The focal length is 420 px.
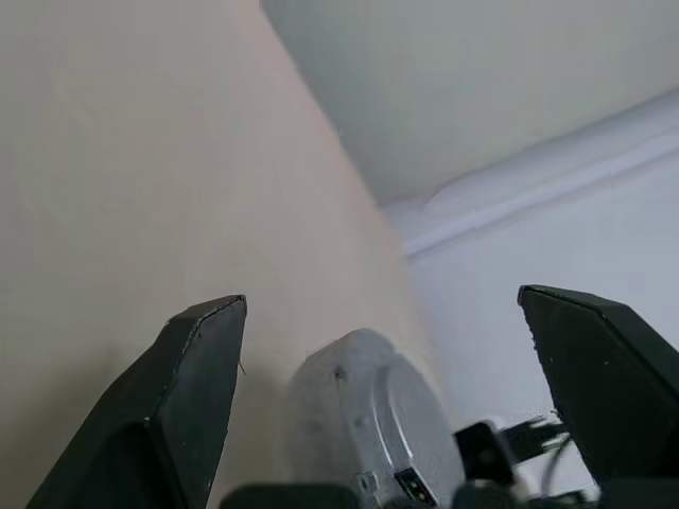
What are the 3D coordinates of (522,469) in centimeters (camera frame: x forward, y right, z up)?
(23.2, 10.2, -11.8)

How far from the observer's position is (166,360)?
0.223 feet

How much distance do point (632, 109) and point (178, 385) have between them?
121.2 centimetres

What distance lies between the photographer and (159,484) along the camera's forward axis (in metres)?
0.062

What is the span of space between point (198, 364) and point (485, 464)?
221 millimetres

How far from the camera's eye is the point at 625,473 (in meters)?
0.068

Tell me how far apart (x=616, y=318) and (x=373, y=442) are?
76 mm

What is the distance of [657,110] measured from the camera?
0.939 meters

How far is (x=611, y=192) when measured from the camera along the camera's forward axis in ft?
3.176

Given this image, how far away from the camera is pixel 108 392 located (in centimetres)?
6.4

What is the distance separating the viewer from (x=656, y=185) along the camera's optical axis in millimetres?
925

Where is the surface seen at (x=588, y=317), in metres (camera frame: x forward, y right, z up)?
(0.078, 0.046, -0.011)

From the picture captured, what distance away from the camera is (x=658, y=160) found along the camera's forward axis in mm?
917

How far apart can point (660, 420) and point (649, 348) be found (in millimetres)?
11

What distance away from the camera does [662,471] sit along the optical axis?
0.214 feet

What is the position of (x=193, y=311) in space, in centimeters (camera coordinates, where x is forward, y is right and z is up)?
(8.6, -3.0, -1.1)

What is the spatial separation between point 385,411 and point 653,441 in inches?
3.03

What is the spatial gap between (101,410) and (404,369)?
0.354ft
